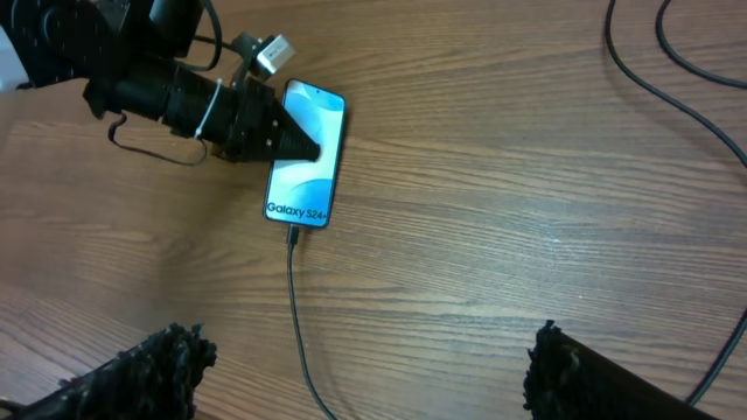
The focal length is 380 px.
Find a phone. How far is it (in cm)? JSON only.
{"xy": [301, 181], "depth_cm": 42.9}
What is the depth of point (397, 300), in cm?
39.0
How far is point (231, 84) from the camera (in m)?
0.37
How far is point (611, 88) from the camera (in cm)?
37.7
